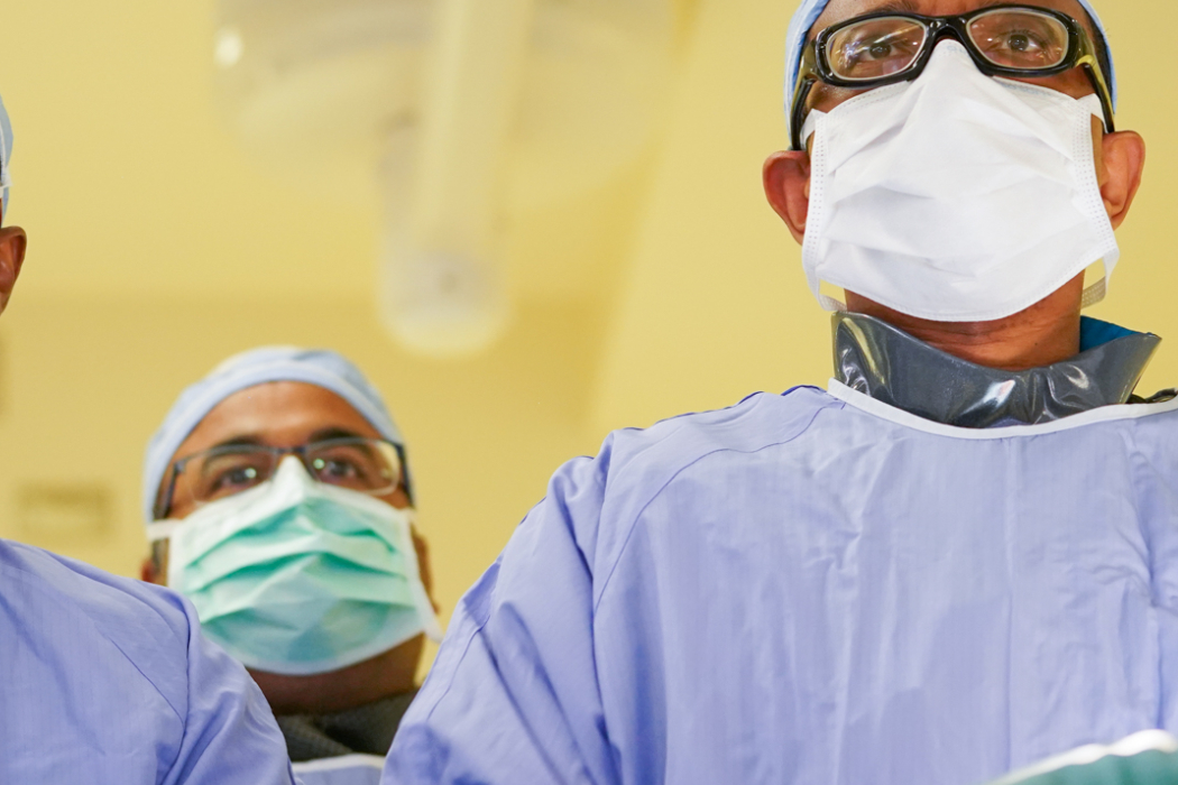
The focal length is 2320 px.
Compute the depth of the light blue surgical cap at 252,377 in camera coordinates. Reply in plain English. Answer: 1660 millimetres or so.
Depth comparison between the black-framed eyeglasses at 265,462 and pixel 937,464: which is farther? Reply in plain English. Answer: The more distant is the black-framed eyeglasses at 265,462.
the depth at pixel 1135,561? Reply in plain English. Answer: That's 939 millimetres.
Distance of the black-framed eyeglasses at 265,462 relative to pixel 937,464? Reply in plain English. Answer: Estimated: 694 millimetres.
